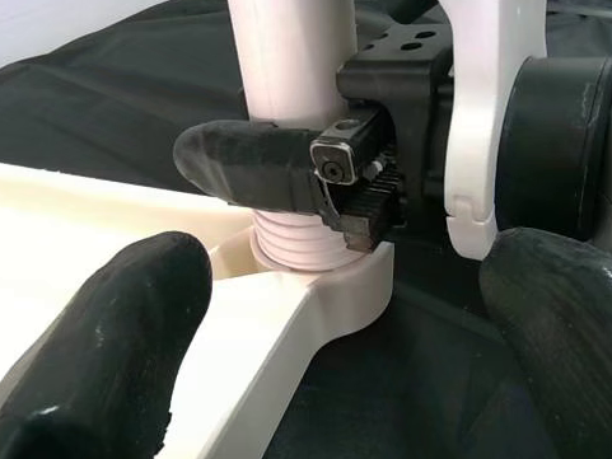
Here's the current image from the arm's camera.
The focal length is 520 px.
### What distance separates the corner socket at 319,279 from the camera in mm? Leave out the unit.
174

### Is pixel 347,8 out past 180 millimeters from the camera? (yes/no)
No

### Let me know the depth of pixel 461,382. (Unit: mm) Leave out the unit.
179

